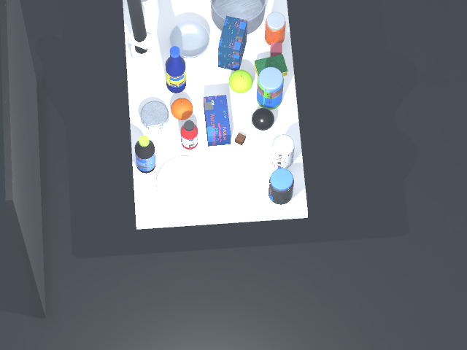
camera depth of the jar located at (281, 186) = 5.2 m
